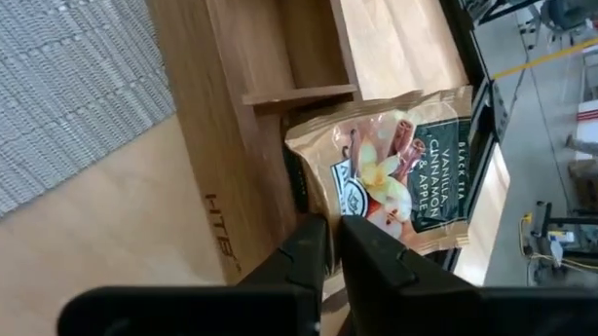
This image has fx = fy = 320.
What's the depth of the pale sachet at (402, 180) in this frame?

~119mm

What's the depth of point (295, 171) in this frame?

~105mm

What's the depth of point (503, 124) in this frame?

~407mm

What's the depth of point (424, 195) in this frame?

~124mm

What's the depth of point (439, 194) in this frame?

~126mm

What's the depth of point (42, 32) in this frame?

~115mm

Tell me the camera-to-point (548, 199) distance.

~4186mm

